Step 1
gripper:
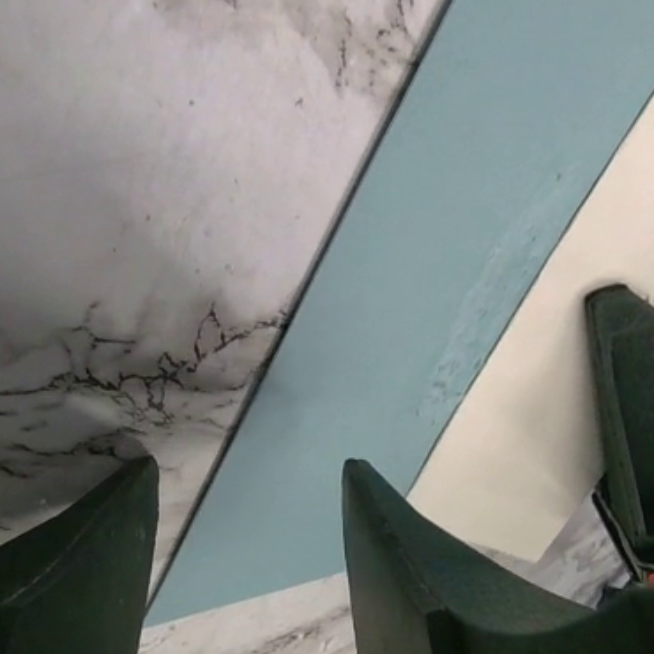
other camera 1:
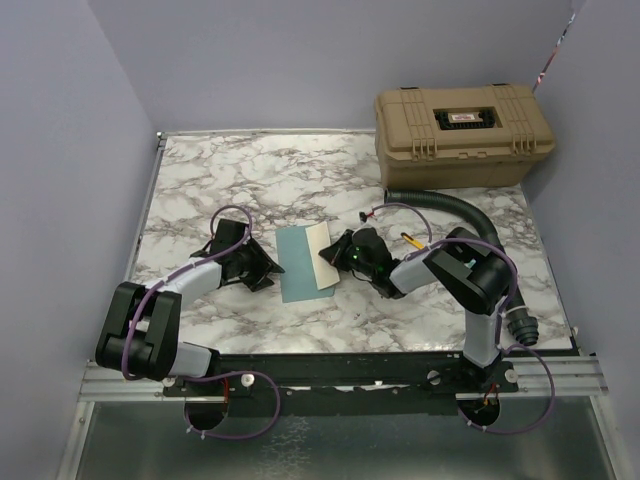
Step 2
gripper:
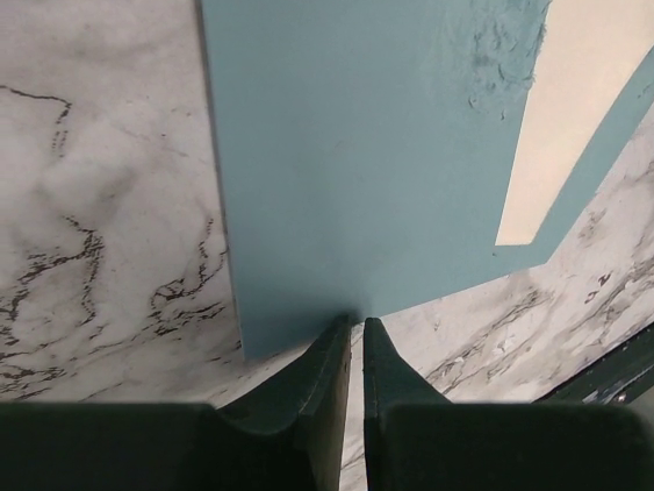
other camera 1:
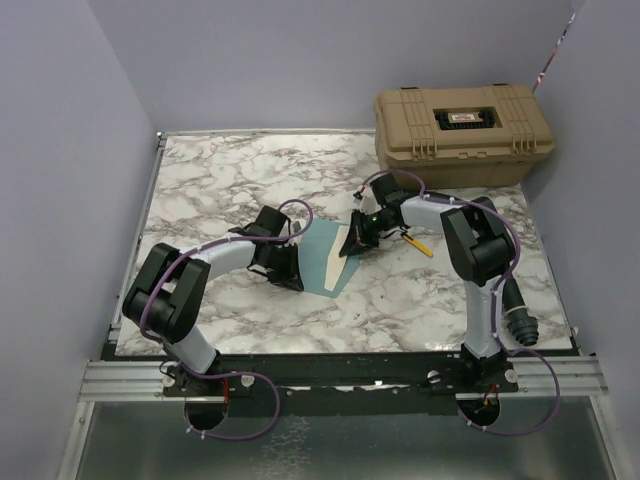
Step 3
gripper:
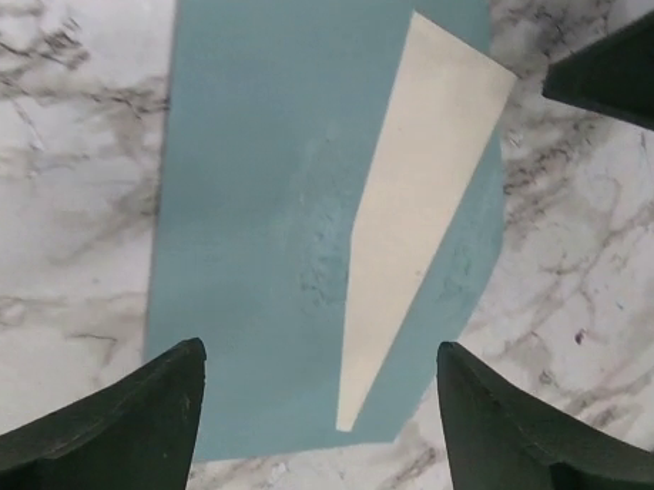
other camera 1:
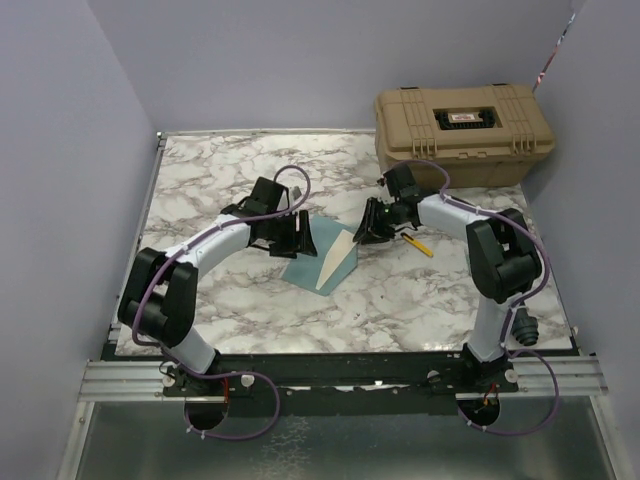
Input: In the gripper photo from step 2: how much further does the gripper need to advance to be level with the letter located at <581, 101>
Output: Approximately 5.6 centimetres.
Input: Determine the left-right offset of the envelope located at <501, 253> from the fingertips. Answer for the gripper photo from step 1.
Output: Right 6.5 centimetres.
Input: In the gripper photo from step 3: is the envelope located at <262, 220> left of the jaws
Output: Yes.
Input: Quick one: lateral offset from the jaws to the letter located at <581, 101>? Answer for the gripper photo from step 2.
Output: Right 7.4 centimetres.
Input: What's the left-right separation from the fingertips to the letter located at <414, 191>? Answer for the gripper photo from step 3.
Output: Right 3.9 centimetres.
